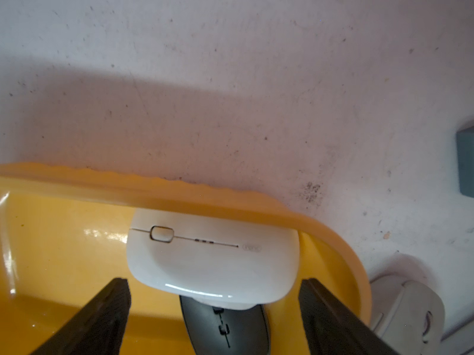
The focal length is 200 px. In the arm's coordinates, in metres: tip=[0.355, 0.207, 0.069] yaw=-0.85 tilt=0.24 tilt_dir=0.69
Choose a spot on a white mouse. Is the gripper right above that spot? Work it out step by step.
White mouse: pixel (228, 263)
Where the gripper would land: (223, 275)
Gap right in the picture ≈ 0.003 m
Gap up in the picture ≈ 0.005 m
Picture right, in the arm's axes = (cos(yaw), sin(yaw)) = (cos(-0.85), sin(-0.85)) = (0.660, -0.751)
Picture up, in the arm's axes = (-sin(yaw), cos(yaw)) = (0.751, 0.660)
Move = gap right × picture right + gap up × picture up = 0.003 × (0.660, -0.751) + 0.005 × (0.751, 0.660) = (0.006, 0.001) m
Goal = tip + move = (0.355, 0.207) + (0.006, 0.001) = (0.361, 0.208) m
Distance to move = √(0.006² + 0.001²) = 0.006 m
Lined up (within 0.02 m)? 0.006 < 0.02, so yes
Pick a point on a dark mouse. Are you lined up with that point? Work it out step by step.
Dark mouse: pixel (222, 330)
Where the gripper would land: (223, 275)
Gap right in the picture ≈ 0.001 m
Gap up in the picture ≈ -0.052 m
Picture right, in the arm's axes = (cos(yaw), sin(yaw)) = (cos(-0.85), sin(-0.85)) = (0.660, -0.751)
Picture up, in the arm's axes = (-sin(yaw), cos(yaw)) = (0.751, 0.660)
Move = gap right × picture right + gap up × picture up = 0.001 × (0.660, -0.751) + (-0.052) × (0.751, 0.660) = (-0.038, -0.035) m
Goal = tip + move = (0.355, 0.207) + (-0.038, -0.035) = (0.317, 0.172) m
Distance to move = √((-0.038)² + (-0.035)²) = 0.052 m
Lined up (within 0.02 m)? 0.052 ≥ 0.02, so no
